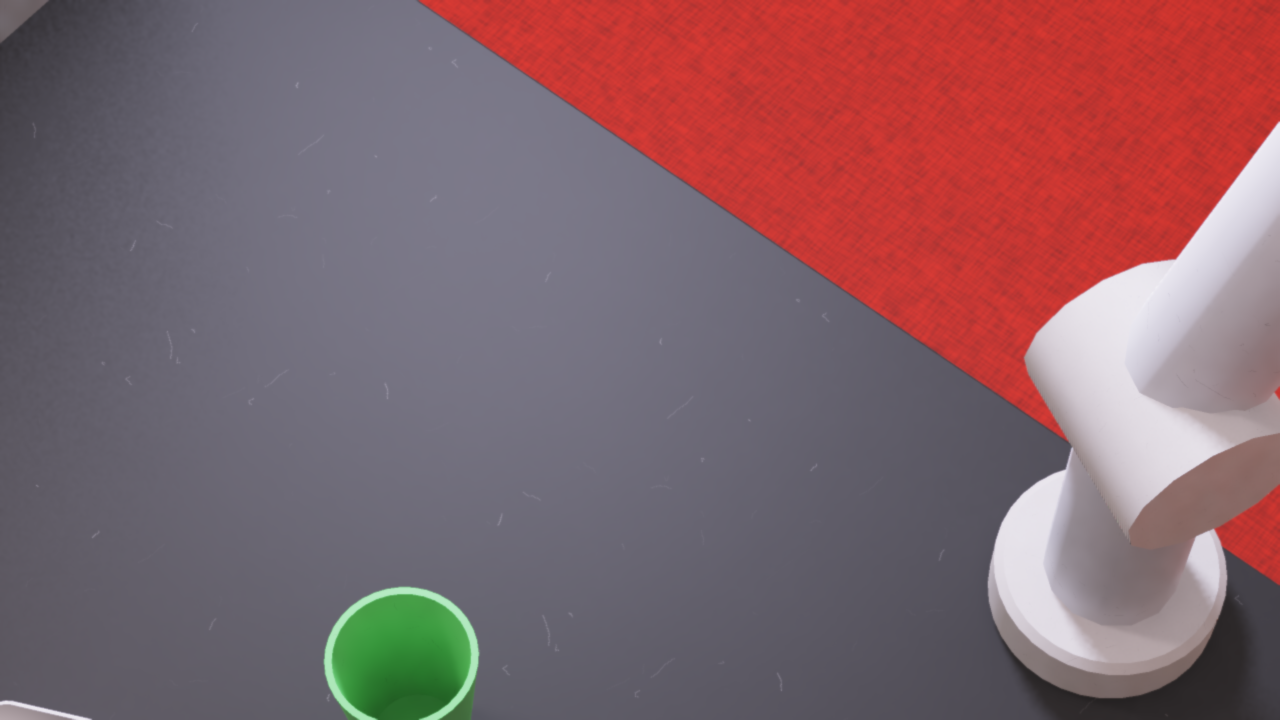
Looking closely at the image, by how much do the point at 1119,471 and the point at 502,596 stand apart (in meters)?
0.33

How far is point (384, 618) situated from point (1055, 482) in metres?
0.32

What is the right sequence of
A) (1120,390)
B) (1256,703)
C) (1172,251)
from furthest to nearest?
(1172,251), (1256,703), (1120,390)

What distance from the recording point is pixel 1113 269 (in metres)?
2.22

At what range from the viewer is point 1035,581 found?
4.254 feet

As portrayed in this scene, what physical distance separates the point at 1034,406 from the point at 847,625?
2.843 ft

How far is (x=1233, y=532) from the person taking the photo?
2110mm

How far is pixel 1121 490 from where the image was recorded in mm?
1137

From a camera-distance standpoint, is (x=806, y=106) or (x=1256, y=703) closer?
(x=1256, y=703)

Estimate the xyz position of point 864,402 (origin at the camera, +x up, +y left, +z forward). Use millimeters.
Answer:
(-21, -109, 1382)

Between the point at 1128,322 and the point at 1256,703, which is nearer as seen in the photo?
the point at 1128,322

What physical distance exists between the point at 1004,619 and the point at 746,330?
0.20 m

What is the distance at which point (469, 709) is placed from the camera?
4.073 ft

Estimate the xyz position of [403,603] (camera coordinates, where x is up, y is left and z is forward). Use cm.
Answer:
(-10.6, 10.3, 123.8)

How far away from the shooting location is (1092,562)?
4.069ft

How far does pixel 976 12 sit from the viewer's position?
7.687ft

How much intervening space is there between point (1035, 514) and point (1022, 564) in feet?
0.09

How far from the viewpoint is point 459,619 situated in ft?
4.02

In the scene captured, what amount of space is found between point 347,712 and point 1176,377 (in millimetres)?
376

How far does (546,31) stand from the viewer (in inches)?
91.98

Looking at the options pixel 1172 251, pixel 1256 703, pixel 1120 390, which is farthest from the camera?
pixel 1172 251

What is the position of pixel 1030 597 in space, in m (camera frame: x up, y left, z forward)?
(-0.108, -0.177, 1.293)

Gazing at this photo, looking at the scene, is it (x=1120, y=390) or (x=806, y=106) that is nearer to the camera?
(x=1120, y=390)
